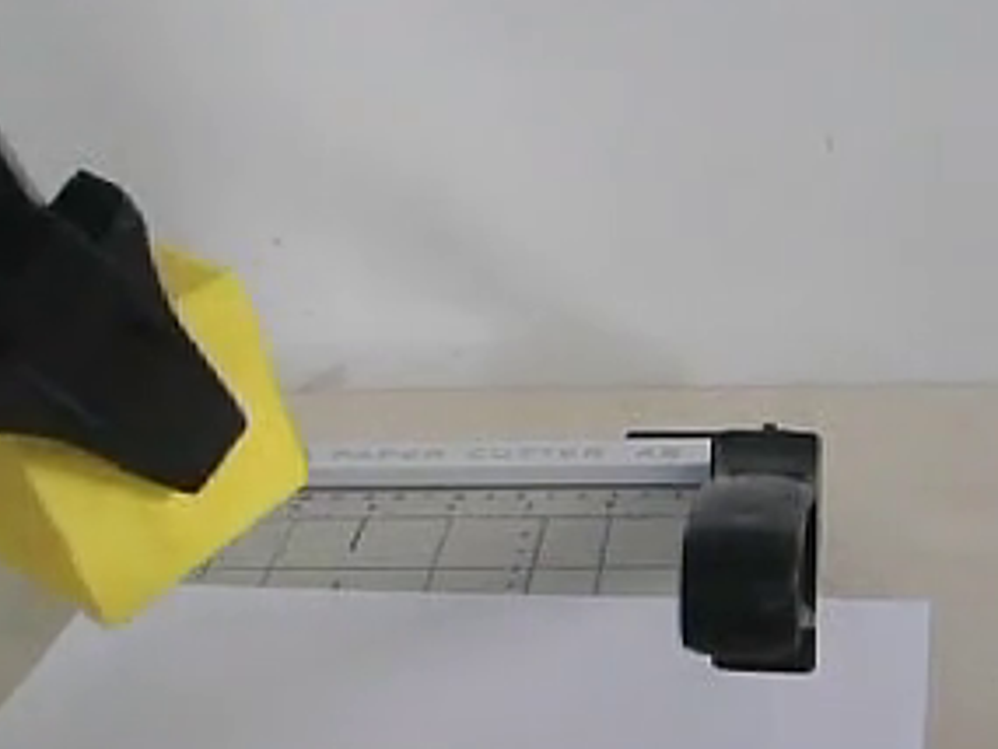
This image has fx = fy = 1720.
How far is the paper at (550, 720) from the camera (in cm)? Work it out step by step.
Real span ≈ 24.2 cm
Endpoints: (0, 707), (924, 730)
Apparent span = √((924 − 0)² + (730 − 707)²) = 924 px
Distance from the camera = focal length × real span / apparent span = 1720 × 24.2 / 924 = 45.0 cm
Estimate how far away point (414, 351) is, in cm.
72.7
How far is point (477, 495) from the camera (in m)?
0.554
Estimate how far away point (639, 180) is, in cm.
67.6
